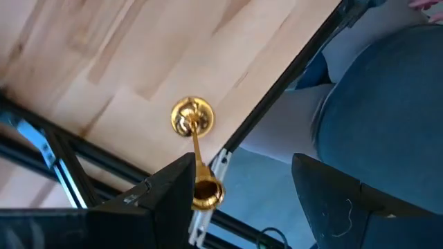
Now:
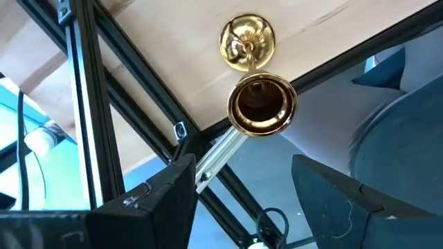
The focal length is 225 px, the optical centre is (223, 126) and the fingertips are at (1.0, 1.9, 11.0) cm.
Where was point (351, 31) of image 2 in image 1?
[263, 80]
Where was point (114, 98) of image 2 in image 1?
[103, 196]
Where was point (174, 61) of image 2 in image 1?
[143, 151]
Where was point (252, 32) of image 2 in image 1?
[192, 113]
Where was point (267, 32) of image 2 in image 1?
[203, 107]
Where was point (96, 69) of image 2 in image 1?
[84, 181]
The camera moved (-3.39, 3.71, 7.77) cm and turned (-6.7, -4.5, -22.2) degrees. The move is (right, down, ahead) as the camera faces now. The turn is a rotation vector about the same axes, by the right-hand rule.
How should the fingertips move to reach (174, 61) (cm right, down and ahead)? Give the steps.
Same point in image 1: (143, 151)
Lens distortion: small
Without the rotation = (143, 151) rotated by (6.7, 4.5, 22.2) degrees = (163, 97)
Shift in y = 97 - 61 = 36 px
Pixels from centre = 97 - 126 = -29 px
Depth = (focal length × move down - pixels from centre × move ahead) / shift = (225 × 3.71 - (-29) × 7.77) / 36 = (834.75 - (-225.33)) / 36 = 1060.08 / 36 = 29.4 cm
Right of the camera = (x - centre x) × depth / focal length = (174 - 223) × 29.4 / 225 = -6.4 cm
Down from the camera = (y - centre y) × depth / focal length = (61 - 126) × 29.4 / 225 = -8.5 cm
Offset = (right, down, depth) - fingertips = (-6.4, -8.5, 29.4) - (1.0, 1.9, 11.0) = (-7.4, -10.4, 18.4) cm
Between the fingers? no
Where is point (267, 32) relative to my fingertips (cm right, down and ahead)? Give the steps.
Same point in image 1: (203, 107)
Lens distortion: small
Without the rotation = (203, 107) rotated by (6.7, 4.5, 22.2) degrees = (234, 78)
Shift in y = 78 - 32 = 46 px
Pixels from centre = 78 - 126 = -48 px
Depth = (focal length × move down - pixels from centre × move ahead) / shift = (225 × 3.71 - (-48) × 7.77) / 46 = (834.75 - (-372.96)) / 46 = 1207.71 / 46 = 26.3 cm
Right of the camera = (x - centre x) × depth / focal length = (267 - 223) × 26.3 / 225 = 5.1 cm
Down from the camera = (y - centre y) × depth / focal length = (32 - 126) × 26.3 / 225 = -11.0 cm
Offset = (right, down, depth) - fingertips = (5.1, -11.0, 26.3) - (1.0, 1.9, 11.0) = (4.1, -12.9, 15.3) cm
Between the fingers? no
